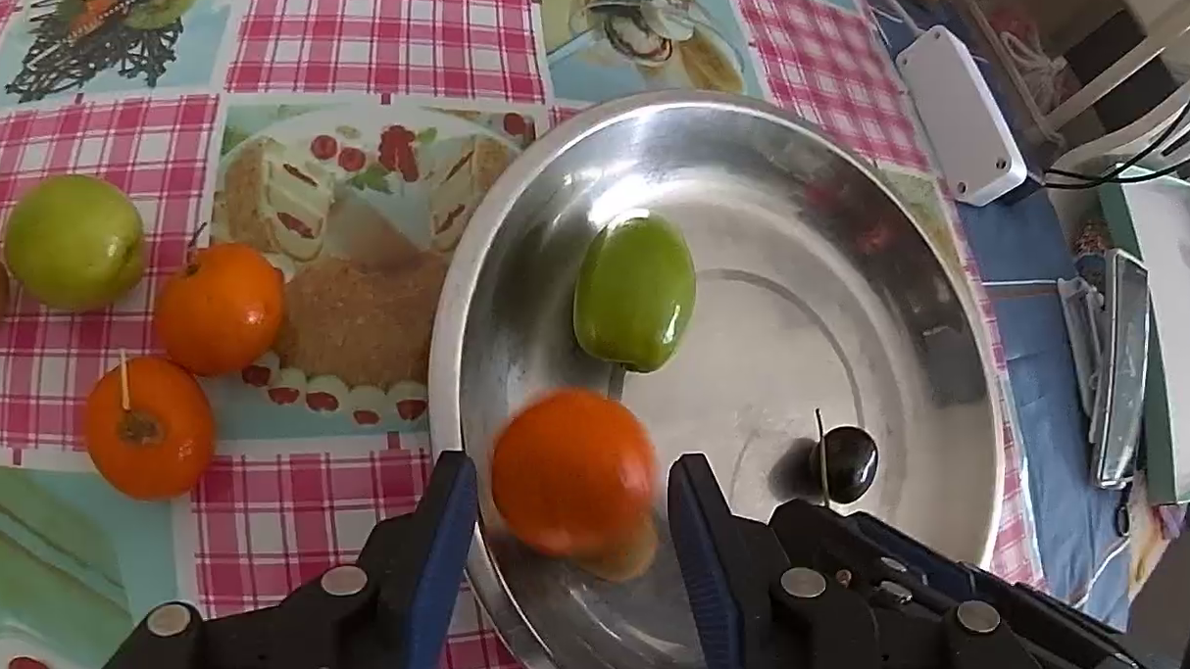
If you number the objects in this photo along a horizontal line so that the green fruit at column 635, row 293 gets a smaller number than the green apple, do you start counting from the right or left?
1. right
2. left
1

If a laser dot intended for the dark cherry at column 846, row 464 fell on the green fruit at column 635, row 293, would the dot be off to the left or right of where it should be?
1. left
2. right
1

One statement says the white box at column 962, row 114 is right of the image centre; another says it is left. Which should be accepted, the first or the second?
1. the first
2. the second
1

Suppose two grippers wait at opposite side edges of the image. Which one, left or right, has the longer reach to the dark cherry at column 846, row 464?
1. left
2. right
1

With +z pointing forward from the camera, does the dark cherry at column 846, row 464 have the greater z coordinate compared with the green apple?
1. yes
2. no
1

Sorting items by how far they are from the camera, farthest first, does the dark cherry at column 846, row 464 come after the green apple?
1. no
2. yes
1

